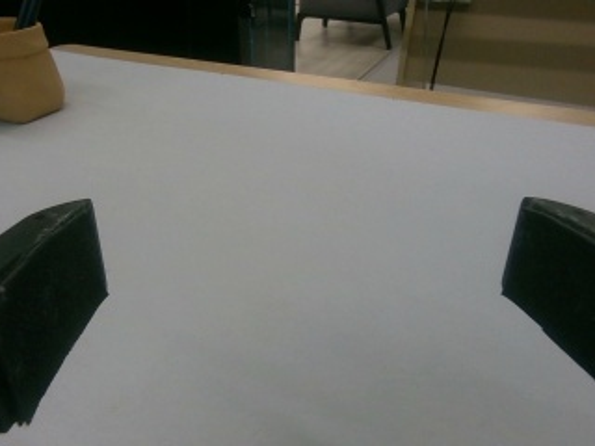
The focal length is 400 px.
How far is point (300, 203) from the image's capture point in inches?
10.30

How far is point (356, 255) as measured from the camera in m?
0.22

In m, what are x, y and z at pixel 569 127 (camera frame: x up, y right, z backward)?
(0.081, 0.231, -0.355)

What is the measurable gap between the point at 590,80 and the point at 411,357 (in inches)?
58.77

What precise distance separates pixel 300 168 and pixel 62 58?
0.45m

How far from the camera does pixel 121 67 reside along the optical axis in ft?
1.63

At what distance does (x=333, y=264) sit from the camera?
8.50 inches

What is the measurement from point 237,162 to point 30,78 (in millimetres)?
214

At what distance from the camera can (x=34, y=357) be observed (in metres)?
0.06

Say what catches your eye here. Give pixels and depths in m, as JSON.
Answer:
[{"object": "cup", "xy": [10, 71], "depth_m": 0.334}]

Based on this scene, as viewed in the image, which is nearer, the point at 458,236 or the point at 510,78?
the point at 458,236

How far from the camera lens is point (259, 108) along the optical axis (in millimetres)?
390

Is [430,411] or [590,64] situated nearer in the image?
[430,411]

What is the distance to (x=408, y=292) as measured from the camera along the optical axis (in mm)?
200

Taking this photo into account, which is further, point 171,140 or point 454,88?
point 454,88

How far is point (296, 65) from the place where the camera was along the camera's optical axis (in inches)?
110.21

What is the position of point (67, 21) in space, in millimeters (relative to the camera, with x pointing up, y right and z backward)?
(541, -615, -1040)

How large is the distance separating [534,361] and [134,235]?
0.21 metres
